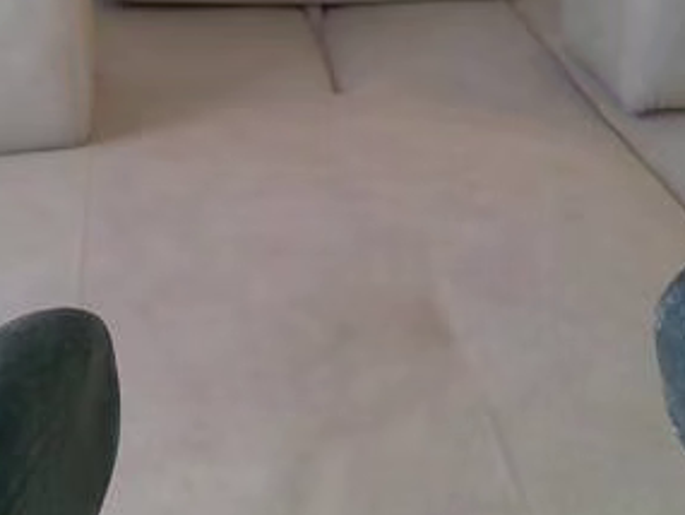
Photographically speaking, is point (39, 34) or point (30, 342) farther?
point (39, 34)

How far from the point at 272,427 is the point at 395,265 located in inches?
8.44

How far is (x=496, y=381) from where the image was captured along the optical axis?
0.733 meters

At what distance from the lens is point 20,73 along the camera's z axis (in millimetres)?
925

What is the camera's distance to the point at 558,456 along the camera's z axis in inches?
26.69

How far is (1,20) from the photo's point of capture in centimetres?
90.3

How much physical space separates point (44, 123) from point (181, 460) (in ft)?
1.462

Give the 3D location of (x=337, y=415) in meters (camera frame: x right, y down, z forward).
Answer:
(-0.004, 0.112, 0.692)

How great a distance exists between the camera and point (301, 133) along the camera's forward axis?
1018 millimetres

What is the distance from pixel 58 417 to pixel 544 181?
905mm

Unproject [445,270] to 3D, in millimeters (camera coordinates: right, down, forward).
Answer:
(87, 12, 836)

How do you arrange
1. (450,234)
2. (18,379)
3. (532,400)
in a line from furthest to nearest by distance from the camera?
(450,234) → (532,400) → (18,379)

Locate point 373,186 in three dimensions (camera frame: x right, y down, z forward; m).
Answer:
(0.029, -0.066, 0.930)

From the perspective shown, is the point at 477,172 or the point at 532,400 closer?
the point at 532,400

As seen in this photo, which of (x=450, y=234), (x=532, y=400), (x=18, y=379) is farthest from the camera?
(x=450, y=234)

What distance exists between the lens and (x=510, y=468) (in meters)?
0.666

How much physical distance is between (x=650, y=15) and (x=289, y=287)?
53.3 cm

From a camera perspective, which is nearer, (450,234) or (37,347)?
(37,347)

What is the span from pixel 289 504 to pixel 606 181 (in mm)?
504

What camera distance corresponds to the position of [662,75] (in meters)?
1.082

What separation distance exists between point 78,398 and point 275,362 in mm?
648

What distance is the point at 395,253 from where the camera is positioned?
0.849 metres

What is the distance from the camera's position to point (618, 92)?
43.72 inches
